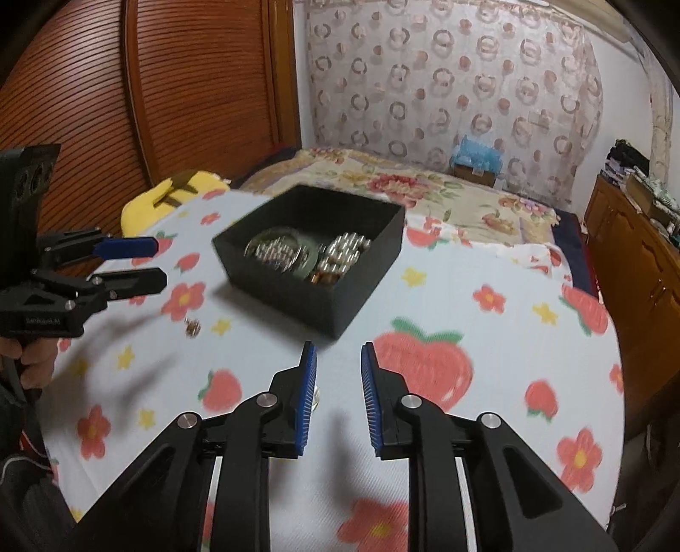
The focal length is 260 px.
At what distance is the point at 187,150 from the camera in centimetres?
78.4

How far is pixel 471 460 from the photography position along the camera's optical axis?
5.8 cm

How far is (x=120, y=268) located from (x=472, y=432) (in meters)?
0.43

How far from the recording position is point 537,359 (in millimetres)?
164

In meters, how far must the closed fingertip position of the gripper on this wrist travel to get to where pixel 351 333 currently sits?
0.07

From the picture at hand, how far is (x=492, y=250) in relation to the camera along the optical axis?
66.8 cm

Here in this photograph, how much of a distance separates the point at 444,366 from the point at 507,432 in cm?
12.1

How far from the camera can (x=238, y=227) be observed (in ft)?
0.74

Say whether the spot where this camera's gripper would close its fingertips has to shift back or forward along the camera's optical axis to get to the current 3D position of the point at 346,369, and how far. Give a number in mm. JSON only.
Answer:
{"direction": "forward", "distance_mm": 48}

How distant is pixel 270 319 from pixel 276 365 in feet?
0.15

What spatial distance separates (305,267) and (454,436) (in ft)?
0.59

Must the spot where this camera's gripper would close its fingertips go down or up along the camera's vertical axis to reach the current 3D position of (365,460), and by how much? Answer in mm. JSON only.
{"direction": "down", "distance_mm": 67}

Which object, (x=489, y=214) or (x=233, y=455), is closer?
(x=233, y=455)

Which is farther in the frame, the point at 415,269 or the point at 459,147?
the point at 459,147

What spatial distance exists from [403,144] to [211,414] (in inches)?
83.29

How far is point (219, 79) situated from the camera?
74.2 centimetres

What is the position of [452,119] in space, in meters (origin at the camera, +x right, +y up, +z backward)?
(0.821, 1.209, -1.481)

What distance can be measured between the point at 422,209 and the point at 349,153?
0.62 metres

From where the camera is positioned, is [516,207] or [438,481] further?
[516,207]

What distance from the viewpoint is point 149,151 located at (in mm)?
638

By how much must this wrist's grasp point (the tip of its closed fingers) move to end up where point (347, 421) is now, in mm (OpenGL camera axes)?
(5, -49, -21)

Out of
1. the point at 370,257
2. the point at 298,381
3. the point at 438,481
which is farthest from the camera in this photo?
the point at 370,257

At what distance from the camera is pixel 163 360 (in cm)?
18.3

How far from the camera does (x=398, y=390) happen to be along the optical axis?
0.281 ft

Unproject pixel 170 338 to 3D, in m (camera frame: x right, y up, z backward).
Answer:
(-0.154, -0.048, -0.200)

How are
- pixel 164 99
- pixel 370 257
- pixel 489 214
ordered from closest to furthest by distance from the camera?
pixel 370 257 → pixel 164 99 → pixel 489 214

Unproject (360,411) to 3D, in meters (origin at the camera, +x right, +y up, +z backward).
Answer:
(0.014, -0.080, -0.154)
